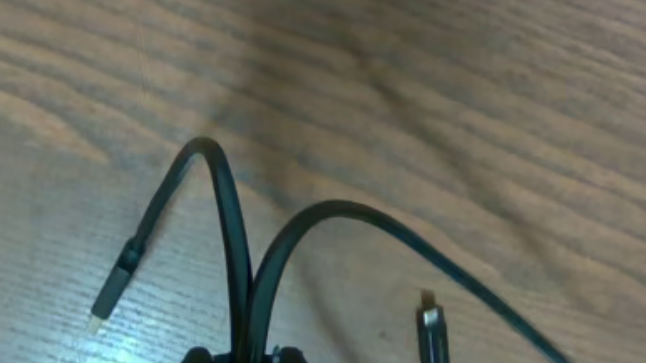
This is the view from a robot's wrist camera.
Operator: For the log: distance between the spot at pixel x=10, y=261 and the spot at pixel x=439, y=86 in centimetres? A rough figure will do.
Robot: 18
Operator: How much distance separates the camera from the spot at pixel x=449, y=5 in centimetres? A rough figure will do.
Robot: 22
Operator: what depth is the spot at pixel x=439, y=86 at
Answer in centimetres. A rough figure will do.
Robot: 22
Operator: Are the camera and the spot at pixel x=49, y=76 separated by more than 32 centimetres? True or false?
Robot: false
